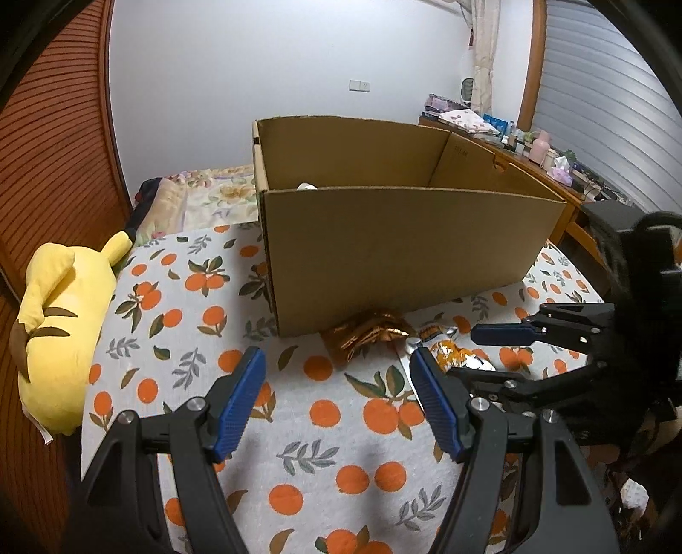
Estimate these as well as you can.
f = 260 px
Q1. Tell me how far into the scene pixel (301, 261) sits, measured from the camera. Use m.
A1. 0.148 m.

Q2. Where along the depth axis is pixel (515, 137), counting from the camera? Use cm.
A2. 133.0 cm.

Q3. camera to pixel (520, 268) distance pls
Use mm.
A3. 253 mm.

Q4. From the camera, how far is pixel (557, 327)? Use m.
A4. 0.140 m.

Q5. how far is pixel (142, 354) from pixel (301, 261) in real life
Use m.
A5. 0.162 m.

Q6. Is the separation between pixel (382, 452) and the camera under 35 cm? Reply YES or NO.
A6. YES.

